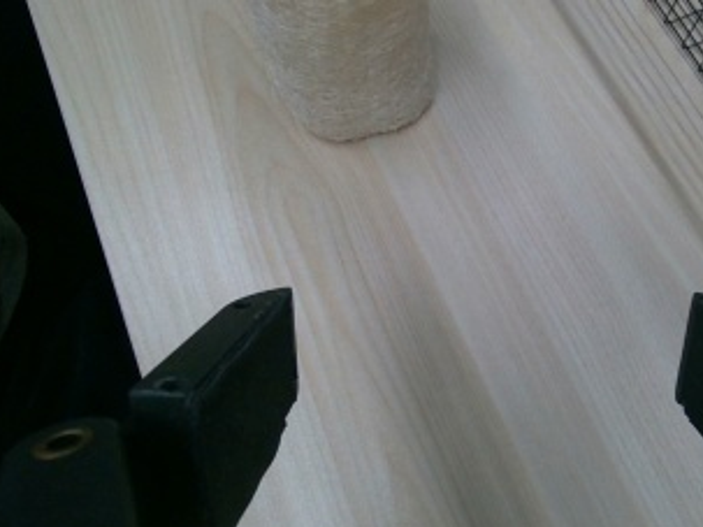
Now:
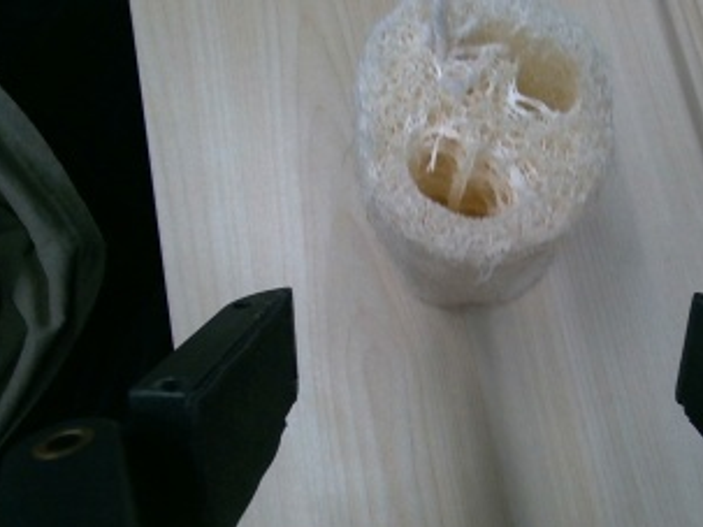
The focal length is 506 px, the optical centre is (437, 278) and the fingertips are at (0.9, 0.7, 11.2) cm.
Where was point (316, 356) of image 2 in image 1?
[239, 209]
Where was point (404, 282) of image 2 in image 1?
[310, 127]
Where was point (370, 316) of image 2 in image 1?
[283, 166]
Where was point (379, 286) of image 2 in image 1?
[287, 141]
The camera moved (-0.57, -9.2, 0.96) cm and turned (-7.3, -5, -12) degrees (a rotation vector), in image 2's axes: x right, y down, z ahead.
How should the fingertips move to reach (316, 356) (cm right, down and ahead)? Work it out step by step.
Match in image 1: (239, 209)
Lens distortion: small
With the camera's turn undone = (239, 209) rotated by (7.3, 5, 12) degrees = (308, 110)
Shift in y = 110 - 356 = -246 px
Pixels from centre = 110 - 278 = -168 px
Depth = (focal length * move down - pixels from centre * move ahead) / shift = (506 * (-9.2) - (-168) * 0.96) / (-246) = (-4655.2 - (-161.28)) / (-246) = -4493.92 / (-246) = 18.3 cm
Right of the camera = (x - centre x) * depth / focal length = (316 - 437) * 18.3 / 506 = -4.4 cm
Down from the camera = (y - centre y) * depth / focal length = (356 - 278) * 18.3 / 506 = 2.8 cm
From the fingertips = (right, down, depth) - fingertips = (-4.4, 2.8, 18.3) - (0.9, 0.7, 11.2) = (-5.3, 2.1, 7.1) cm
If I closed now, would that point be between the fingertips? no
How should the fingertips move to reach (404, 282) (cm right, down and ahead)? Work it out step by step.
Match in image 1: (310, 127)
Lens distortion: small
With the camera's turn undone = (310, 127) rotated by (7.3, 5, 12) degrees = (393, 37)
Shift in y = 37 - 282 = -245 px
Pixels from centre = 37 - 278 = -241 px
Depth = (focal length * move down - pixels from centre * move ahead) / shift = (506 * (-9.2) - (-241) * 0.96) / (-245) = (-4655.2 - (-231.36)) / (-245) = -4423.84 / (-245) = 18.1 cm
Right of the camera = (x - centre x) * depth / focal length = (404 - 437) * 18.1 / 506 = -1.2 cm
Down from the camera = (y - centre y) * depth / focal length = (282 - 278) * 18.1 / 506 = 0.1 cm
From the fingertips = (right, down, depth) - fingertips = (-1.2, 0.1, 18.1) - (0.9, 0.7, 11.2) = (-2.1, -0.6, 6.9) cm
If I closed now, would that point be between the fingertips? no
